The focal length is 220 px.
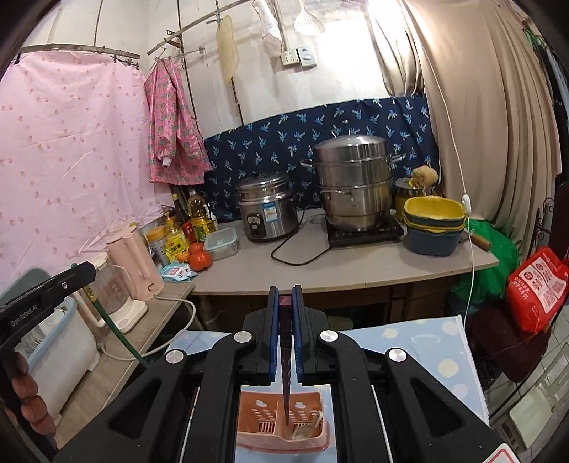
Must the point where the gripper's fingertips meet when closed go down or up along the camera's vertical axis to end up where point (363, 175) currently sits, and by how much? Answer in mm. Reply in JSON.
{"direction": "up", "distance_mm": 244}

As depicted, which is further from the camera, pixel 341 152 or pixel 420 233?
pixel 341 152

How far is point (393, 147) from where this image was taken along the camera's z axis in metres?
0.89

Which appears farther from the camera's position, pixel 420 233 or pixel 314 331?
pixel 420 233

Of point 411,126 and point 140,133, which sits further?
point 140,133

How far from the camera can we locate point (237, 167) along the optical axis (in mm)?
1109

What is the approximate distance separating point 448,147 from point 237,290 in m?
1.03

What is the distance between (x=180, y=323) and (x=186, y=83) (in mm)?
1306

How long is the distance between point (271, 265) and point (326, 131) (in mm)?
672

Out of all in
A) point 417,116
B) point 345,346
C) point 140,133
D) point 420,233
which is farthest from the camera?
point 140,133

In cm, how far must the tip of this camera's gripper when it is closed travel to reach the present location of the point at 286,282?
54.5

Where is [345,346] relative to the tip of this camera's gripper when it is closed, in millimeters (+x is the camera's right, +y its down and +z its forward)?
(20, 1, -60)

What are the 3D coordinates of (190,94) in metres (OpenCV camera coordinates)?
(-0.578, -0.876, 1.032)

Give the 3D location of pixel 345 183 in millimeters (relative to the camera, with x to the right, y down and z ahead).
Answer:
(194, -185, 691)

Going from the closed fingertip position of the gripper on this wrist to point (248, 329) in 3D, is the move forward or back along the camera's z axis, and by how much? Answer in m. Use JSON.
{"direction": "back", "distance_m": 0.043}

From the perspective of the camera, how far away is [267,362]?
0.223 feet

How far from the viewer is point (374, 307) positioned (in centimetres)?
92.1

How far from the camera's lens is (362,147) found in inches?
24.54

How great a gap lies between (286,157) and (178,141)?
1.855 feet

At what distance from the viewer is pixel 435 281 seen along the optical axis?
26.73 inches

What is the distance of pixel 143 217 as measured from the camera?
0.96 metres

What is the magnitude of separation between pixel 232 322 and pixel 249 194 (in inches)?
22.35

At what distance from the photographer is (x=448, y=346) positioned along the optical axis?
344 millimetres

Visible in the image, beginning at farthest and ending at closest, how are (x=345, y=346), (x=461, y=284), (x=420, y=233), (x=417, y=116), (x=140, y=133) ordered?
(x=140, y=133), (x=417, y=116), (x=461, y=284), (x=420, y=233), (x=345, y=346)

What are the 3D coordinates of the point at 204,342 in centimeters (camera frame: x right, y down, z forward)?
(-22.4, 28.1, 53.1)

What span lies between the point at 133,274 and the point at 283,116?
3.045 feet

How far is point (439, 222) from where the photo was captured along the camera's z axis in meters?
0.53
